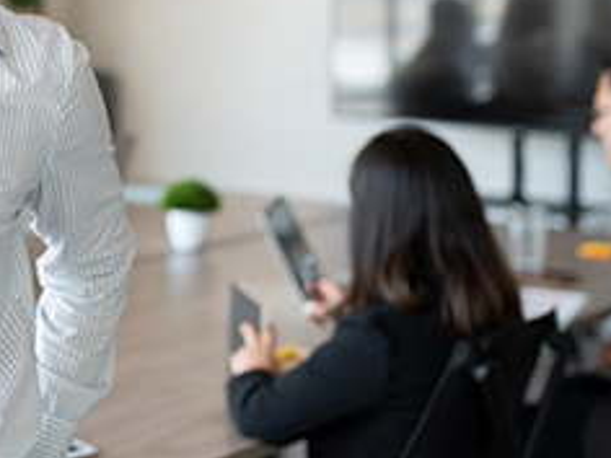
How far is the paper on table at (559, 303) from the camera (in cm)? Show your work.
Opposite edges: (520, 295), (587, 302)
Actual span ≈ 15.0 cm
Span in the image = √((587 - 520)² + (302 - 295)²) = 67 px
Focal length ≈ 1360 px
Depth = focal length × actual span / span in the image = 1360 × 15.0 / 67 = 304.5 cm
